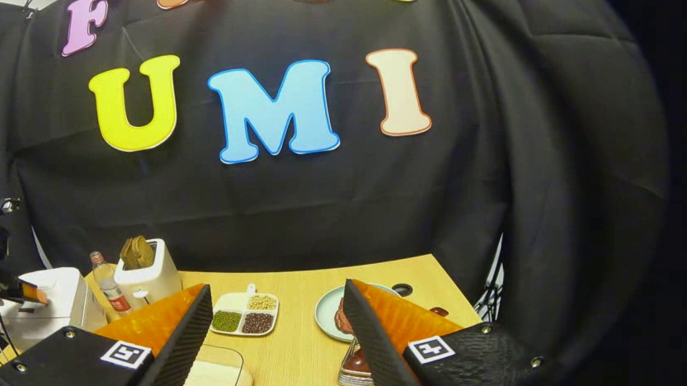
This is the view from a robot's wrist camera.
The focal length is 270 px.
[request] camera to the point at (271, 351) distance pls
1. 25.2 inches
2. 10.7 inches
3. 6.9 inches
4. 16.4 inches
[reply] 4. 16.4 inches
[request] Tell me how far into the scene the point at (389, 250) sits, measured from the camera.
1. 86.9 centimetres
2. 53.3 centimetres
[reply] 1. 86.9 centimetres
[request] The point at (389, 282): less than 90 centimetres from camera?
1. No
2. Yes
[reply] 2. Yes
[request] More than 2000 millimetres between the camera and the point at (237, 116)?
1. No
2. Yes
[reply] 1. No
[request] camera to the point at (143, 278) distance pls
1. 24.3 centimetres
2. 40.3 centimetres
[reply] 2. 40.3 centimetres
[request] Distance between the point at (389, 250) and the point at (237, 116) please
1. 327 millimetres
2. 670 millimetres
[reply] 2. 670 millimetres
